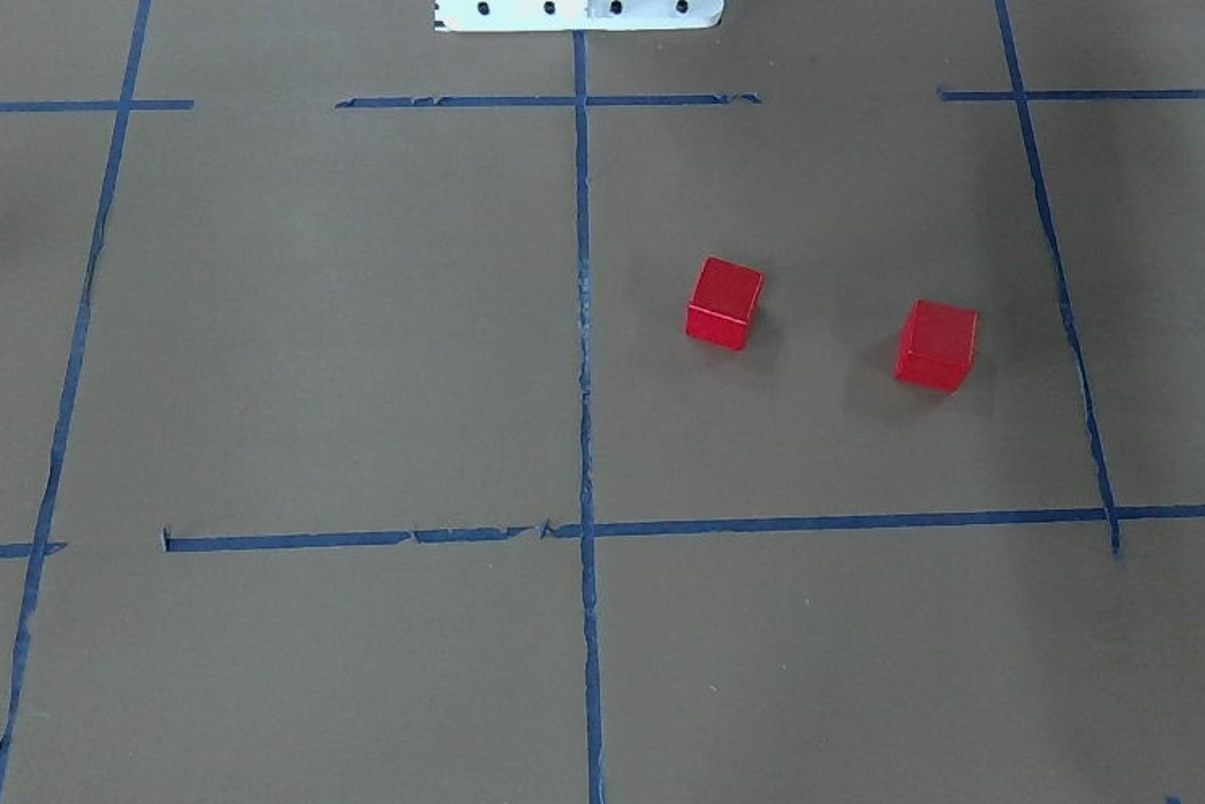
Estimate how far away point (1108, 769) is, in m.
0.78
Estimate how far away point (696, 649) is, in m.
0.81
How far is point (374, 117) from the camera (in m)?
0.98
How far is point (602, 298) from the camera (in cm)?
91.8
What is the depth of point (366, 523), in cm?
83.3
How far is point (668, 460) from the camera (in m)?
0.86
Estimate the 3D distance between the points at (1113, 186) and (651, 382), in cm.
45.3
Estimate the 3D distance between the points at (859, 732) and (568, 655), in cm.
21.2
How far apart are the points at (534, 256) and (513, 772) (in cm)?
40.9
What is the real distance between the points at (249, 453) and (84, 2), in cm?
48.5
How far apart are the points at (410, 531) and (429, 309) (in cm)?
18.8
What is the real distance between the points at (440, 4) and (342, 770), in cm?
66.9
